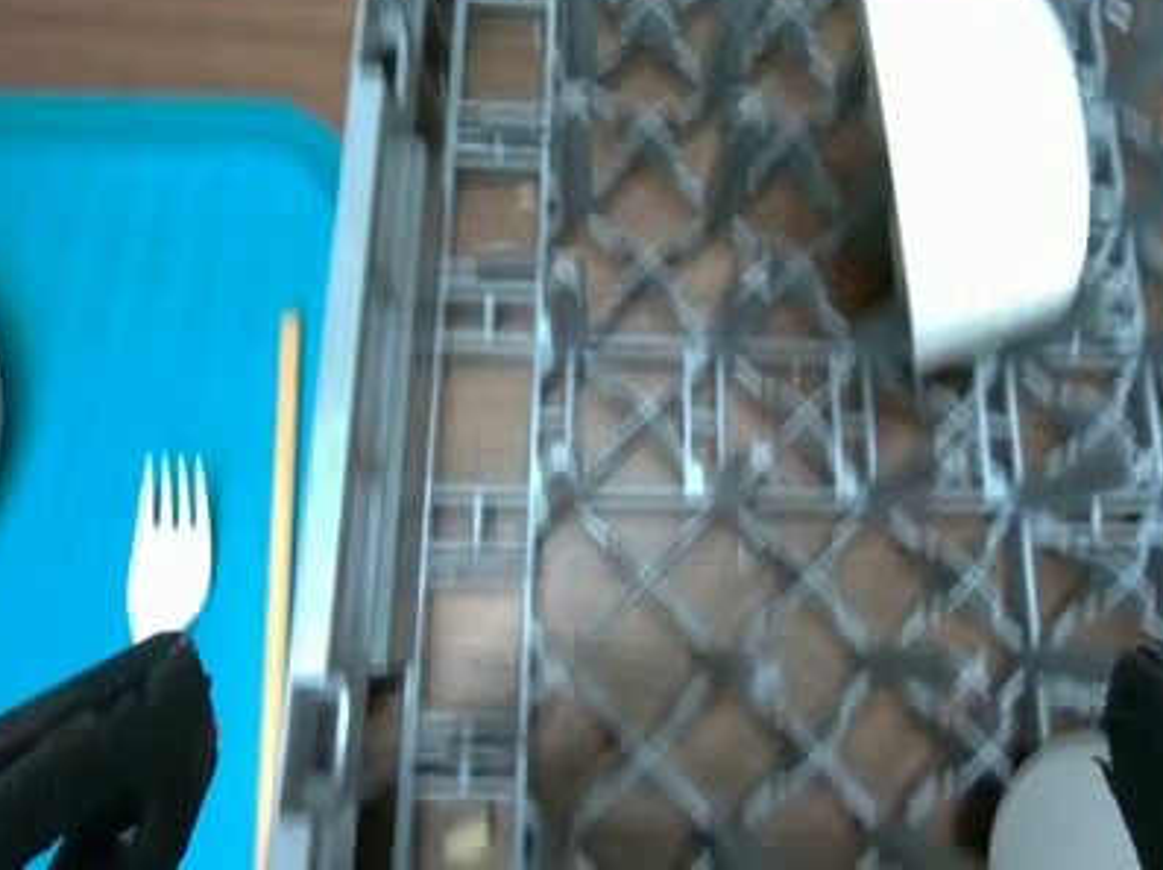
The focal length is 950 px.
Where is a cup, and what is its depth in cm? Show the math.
Position in the image: (976, 150)
Edge pixels: (889, 169), (1084, 143)
Size in pixels = sqrt((1084 - 889)^2 + (169 - 143)^2) = 197 px
True size ≈ 5.0 cm
Depth = focal length * true size / size in pixels = 950 * 5.0 / 197 = 24.1 cm
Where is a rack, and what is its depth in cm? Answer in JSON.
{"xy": [607, 402], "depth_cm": 33.2}
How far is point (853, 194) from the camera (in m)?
0.354
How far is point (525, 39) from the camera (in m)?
0.377
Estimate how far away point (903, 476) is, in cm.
32.9
